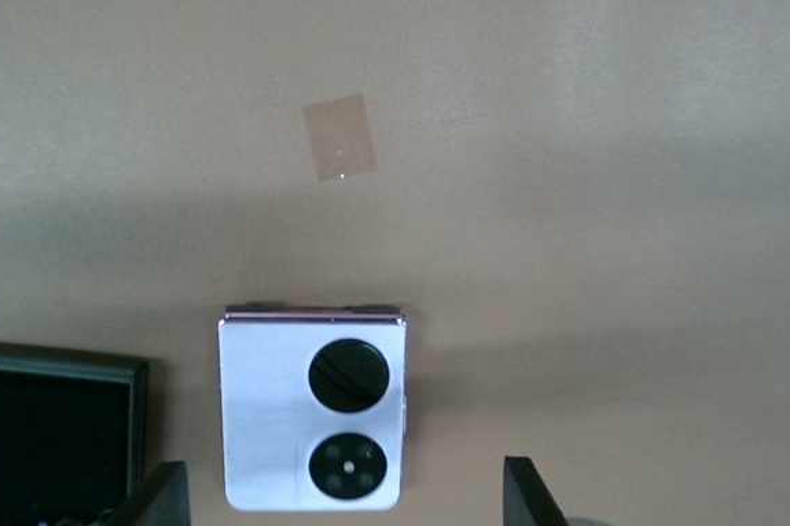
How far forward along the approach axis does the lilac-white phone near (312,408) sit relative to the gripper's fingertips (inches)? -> Roughly 2.0 in
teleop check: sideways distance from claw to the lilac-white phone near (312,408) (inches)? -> Left by 0.7 in
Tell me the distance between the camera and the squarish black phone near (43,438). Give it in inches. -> Roughly 8.4 in
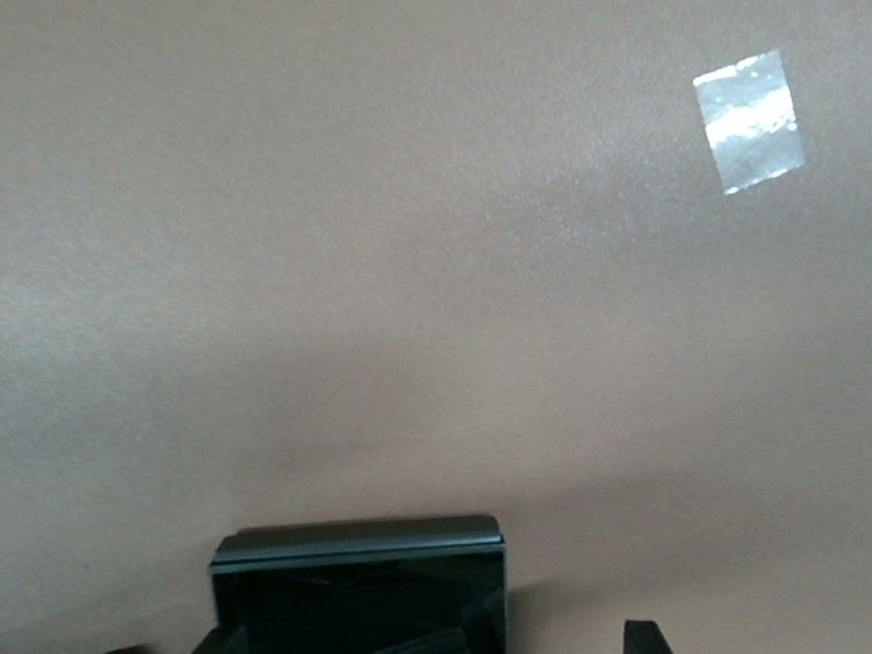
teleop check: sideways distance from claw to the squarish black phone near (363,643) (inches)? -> Left by 0.7 in
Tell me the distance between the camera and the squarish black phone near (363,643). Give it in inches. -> Roughly 6.3 in
